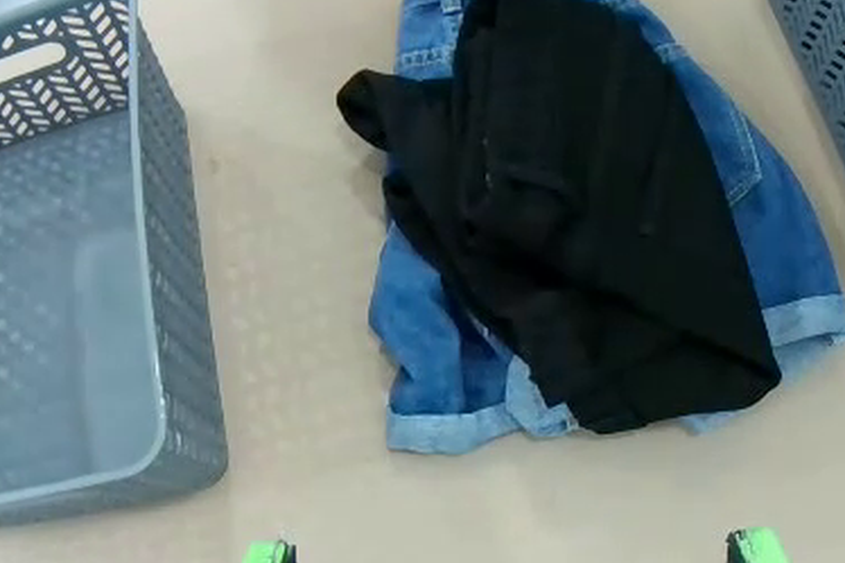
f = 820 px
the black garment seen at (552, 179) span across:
17.1 centimetres
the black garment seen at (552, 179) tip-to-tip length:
26.8 centimetres
